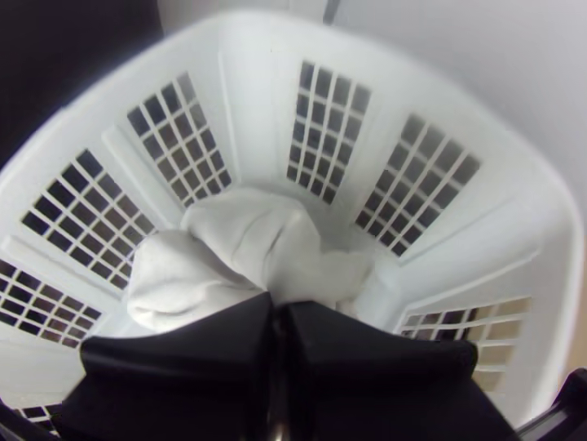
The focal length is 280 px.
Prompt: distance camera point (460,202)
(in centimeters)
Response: I'd estimate 24 centimeters.

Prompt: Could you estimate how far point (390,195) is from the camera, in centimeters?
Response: Roughly 31 centimeters.

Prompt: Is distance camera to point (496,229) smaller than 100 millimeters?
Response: No

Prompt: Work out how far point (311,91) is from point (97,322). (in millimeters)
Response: Close to 407 millimeters.

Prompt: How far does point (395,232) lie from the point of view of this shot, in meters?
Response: I'd estimate 0.33 meters.

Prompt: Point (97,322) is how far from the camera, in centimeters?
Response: Roughly 31 centimeters.

